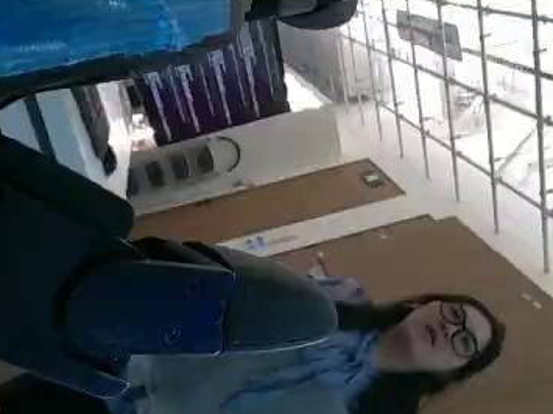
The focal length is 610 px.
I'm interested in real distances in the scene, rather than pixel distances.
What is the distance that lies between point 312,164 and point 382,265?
155.8cm

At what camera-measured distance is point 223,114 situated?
4.619 feet

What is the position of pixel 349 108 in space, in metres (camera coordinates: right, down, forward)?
(0.635, -0.867, 5.324)

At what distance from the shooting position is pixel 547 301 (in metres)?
2.975

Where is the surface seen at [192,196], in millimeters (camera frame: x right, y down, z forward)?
(-647, -82, 4680)

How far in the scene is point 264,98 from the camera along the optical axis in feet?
4.493

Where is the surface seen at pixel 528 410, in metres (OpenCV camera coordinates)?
(0.944, 0.758, 2.405)

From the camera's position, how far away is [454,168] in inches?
170.26

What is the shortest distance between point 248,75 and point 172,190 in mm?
3430

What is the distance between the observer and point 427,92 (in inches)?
182.62

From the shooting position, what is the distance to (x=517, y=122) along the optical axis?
3812 millimetres

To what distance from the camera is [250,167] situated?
474.3 cm

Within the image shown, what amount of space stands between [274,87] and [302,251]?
8.023 feet

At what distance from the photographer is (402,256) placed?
11.518 ft

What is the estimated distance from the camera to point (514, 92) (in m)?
3.794
